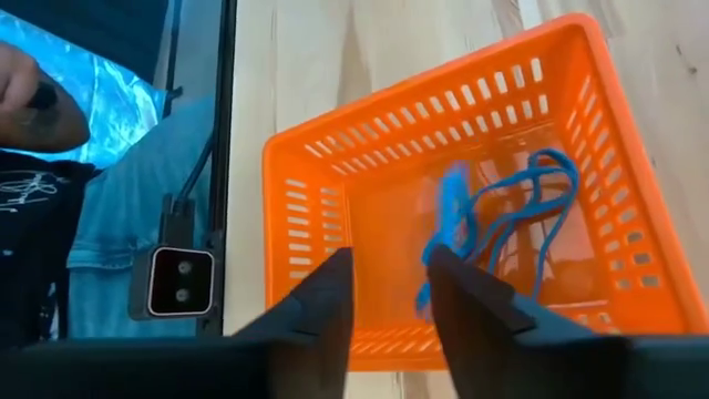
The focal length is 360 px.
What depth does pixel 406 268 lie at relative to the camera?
0.192 meters

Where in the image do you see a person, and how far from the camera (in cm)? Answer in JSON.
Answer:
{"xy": [99, 222], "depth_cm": 46.8}

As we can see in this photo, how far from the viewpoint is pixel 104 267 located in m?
0.432

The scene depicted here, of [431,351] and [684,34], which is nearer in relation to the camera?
[431,351]

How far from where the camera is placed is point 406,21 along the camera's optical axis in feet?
0.752

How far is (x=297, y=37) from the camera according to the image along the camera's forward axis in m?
0.281

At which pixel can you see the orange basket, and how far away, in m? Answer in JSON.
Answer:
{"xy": [334, 167], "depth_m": 0.209}

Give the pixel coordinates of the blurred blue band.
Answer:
[449,211]

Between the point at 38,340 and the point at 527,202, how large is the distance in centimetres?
52.1

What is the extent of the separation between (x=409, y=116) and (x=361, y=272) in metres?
0.090

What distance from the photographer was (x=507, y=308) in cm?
6.7

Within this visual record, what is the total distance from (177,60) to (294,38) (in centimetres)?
196.4

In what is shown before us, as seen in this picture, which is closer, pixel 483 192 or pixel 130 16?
pixel 483 192

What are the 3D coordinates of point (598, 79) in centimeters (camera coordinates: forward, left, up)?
(11.7, -7.8, 3.9)

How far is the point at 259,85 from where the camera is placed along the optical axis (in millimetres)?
291

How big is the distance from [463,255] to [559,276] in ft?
0.138

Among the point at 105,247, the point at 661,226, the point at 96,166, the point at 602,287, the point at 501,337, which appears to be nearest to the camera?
the point at 501,337

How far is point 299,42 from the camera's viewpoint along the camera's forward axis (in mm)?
277

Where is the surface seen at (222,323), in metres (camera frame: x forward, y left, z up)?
(0.256, 0.100, -0.088)

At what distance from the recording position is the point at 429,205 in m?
0.193
